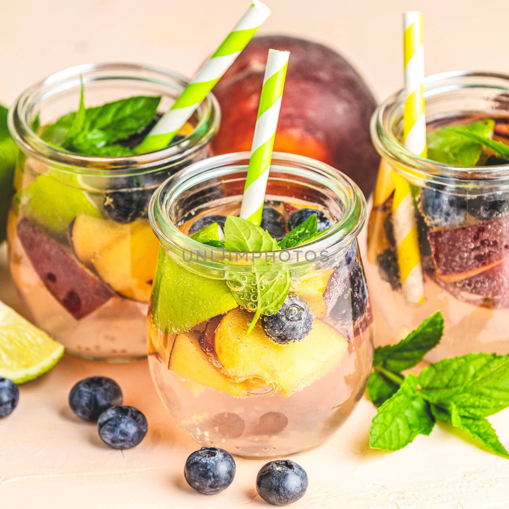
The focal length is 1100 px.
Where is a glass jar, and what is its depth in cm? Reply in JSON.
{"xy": [215, 324], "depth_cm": 33.3}
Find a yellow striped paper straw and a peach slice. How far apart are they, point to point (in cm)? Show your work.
Yellow striped paper straw: pixel (418, 148), depth: about 38.6 cm
Peach slice: pixel (276, 356), depth: about 33.1 cm
Gap in the image plane: about 8.5 cm
Depth gap = 38.6 - 33.1 = 5.5 cm
Distance = sqrt(gap in the image plane^2 + depth gap^2) = sqrt(8.5^2 + 5.5^2) = 10.1 cm
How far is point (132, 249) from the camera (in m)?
0.387
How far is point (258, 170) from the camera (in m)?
0.349
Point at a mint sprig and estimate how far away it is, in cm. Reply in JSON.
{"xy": [255, 282], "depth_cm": 32.6}
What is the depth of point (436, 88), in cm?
42.3
